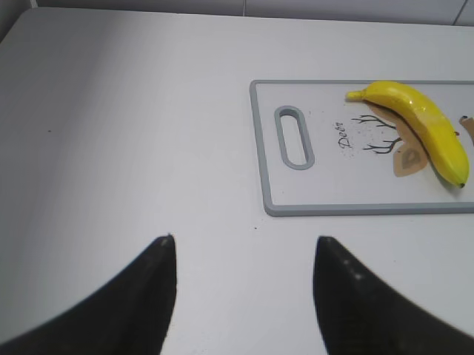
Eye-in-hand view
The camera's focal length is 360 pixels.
Tool tip moves 0.5 metres along its heading. Still short of the cutting board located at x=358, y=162 afterwards?
Answer:
nope
Lateral shift needed to align the end effector with the cutting board? Use m.
Answer:
0.141 metres to the right
